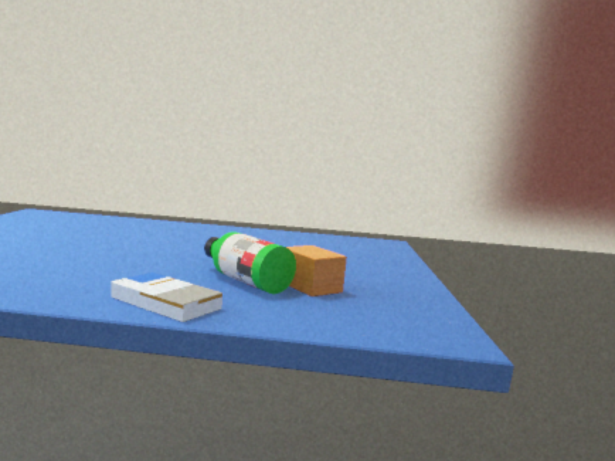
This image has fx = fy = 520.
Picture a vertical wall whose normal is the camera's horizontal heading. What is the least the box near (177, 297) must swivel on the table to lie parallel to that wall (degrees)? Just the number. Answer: 31
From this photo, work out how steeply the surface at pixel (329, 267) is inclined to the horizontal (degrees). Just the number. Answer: 90
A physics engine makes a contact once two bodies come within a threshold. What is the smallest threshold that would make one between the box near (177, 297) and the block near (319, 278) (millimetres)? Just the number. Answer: 122
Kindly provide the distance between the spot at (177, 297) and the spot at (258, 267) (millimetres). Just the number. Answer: 115
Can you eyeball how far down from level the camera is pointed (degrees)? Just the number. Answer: 9
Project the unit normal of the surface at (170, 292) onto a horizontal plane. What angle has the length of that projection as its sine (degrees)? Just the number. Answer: 2
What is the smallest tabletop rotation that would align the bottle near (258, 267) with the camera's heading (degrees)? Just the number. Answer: 45
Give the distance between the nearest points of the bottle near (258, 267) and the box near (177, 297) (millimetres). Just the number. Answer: 65
